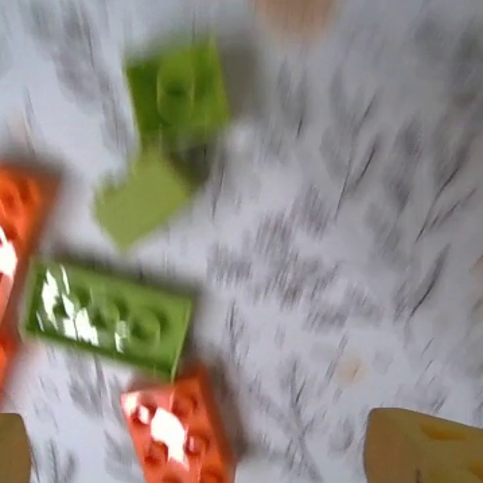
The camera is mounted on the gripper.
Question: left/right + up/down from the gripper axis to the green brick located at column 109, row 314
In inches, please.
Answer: 1.3 in left, 1.7 in down

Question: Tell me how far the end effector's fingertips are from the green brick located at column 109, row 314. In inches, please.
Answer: 4.6 in

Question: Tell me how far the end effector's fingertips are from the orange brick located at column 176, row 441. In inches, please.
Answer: 4.6 in

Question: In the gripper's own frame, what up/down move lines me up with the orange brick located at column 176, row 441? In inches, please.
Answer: 3.4 in down

